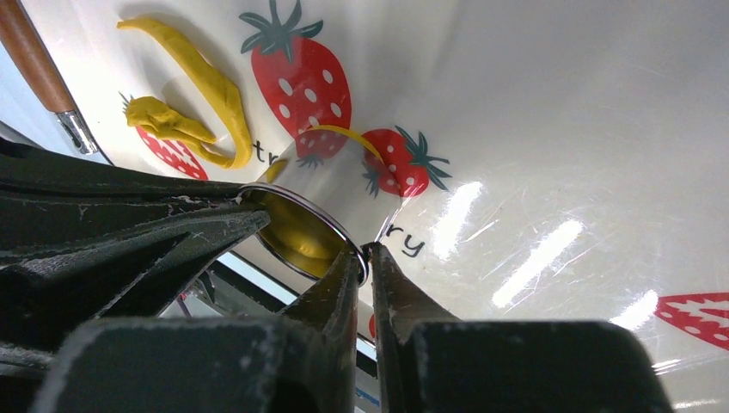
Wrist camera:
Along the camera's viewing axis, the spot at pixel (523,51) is 9 centimetres out.
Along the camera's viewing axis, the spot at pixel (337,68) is 13 centimetres out.
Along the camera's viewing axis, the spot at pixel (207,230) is 13 centimetres out.
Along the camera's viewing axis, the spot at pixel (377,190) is 14 centimetres out.
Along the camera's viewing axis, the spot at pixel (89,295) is 11 centimetres out.
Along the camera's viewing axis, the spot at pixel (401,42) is 11 centimetres out.
